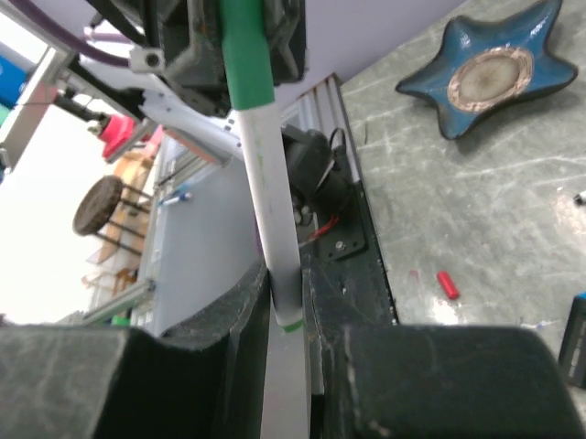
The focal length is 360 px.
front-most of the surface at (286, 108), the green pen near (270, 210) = The green pen near (270, 210).
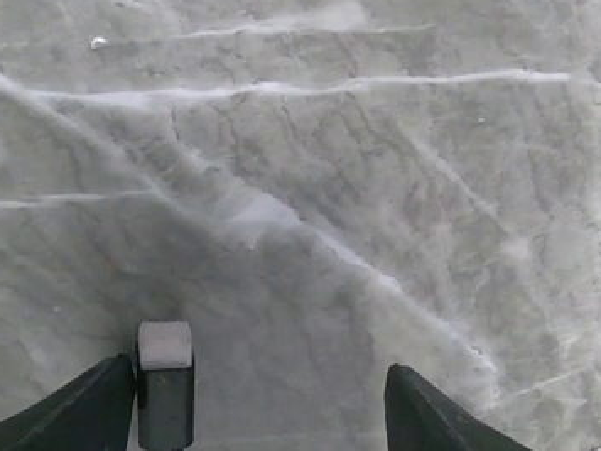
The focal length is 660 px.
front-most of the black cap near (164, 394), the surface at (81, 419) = The surface at (81, 419).
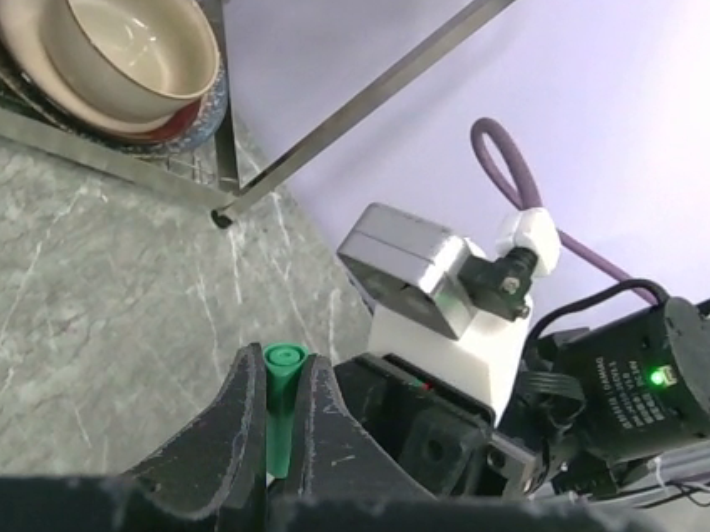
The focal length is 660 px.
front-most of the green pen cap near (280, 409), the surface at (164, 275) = The green pen cap near (280, 409).
